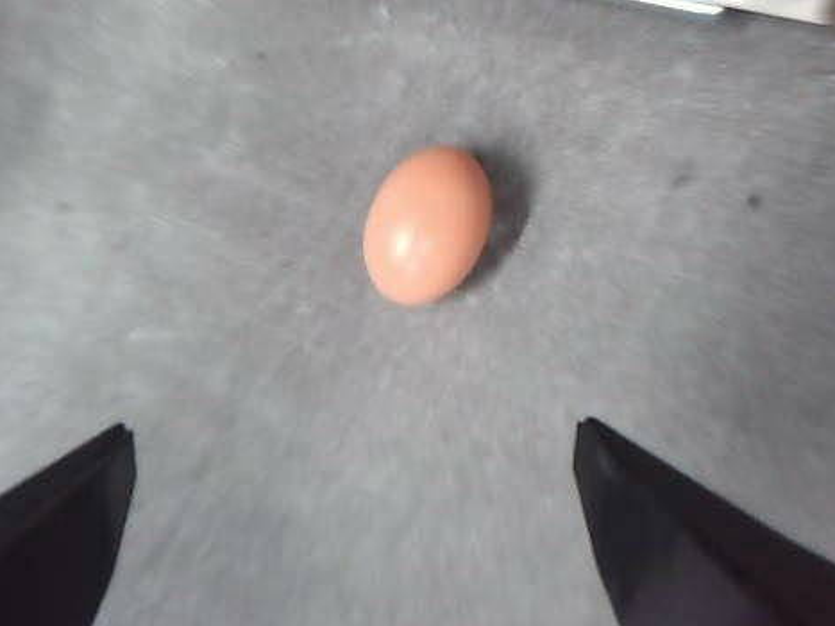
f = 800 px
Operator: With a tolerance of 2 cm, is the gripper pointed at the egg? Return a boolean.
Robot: false
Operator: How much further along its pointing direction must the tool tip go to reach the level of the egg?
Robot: 16.0 cm
